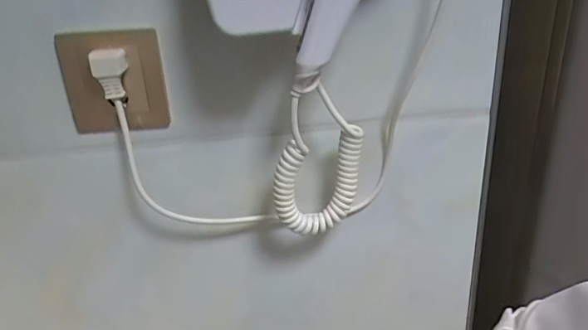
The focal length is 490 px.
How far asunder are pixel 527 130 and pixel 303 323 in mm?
368

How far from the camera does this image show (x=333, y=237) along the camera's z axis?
1.730ft

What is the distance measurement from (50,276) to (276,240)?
255mm

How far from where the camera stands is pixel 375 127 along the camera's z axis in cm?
46.9

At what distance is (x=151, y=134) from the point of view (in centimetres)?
45.6

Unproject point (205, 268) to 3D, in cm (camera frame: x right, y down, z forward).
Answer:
(-9.9, 11.5, 54.4)

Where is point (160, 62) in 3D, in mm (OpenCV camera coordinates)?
(-119, -91, 434)

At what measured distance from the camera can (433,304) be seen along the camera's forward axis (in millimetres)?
600

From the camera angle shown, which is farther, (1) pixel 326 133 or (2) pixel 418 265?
(2) pixel 418 265

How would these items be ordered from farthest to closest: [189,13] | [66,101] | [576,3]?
[576,3] → [66,101] → [189,13]

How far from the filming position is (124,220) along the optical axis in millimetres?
506

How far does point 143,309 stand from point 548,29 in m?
0.549

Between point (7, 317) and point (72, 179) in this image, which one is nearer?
point (72, 179)

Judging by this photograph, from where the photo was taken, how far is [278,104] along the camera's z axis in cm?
43.8

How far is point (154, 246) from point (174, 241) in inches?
0.97

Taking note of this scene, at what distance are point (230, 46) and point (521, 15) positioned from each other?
284 millimetres

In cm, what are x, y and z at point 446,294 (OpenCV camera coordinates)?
(18.7, 16.0, 59.9)

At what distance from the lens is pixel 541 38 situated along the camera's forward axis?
1.715 feet

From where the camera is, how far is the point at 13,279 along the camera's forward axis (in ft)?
1.748

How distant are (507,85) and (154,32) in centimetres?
35.4

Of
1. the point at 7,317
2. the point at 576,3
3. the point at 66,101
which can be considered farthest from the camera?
the point at 7,317

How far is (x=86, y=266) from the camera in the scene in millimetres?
537

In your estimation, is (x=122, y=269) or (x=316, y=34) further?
(x=122, y=269)
